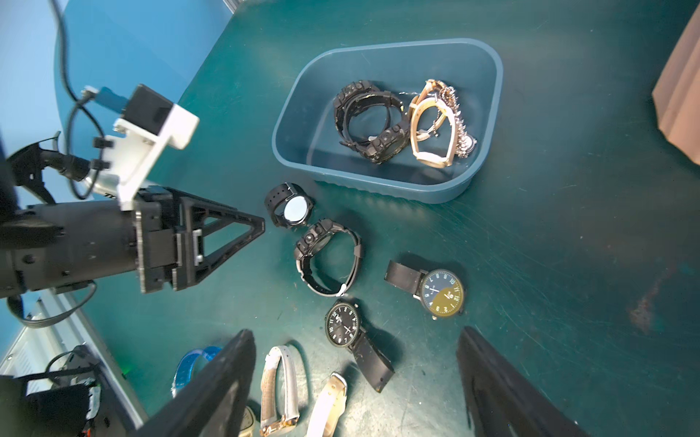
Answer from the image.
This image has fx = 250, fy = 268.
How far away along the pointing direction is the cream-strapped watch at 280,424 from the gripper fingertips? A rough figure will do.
6 cm

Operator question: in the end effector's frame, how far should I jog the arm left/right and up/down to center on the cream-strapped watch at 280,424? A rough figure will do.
6 cm left and 18 cm down

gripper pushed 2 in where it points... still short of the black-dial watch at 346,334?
yes

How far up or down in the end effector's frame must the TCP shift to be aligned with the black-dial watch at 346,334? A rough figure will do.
13 cm down

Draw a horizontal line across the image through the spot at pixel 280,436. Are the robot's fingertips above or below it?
above

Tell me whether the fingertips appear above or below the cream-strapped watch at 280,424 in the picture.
above

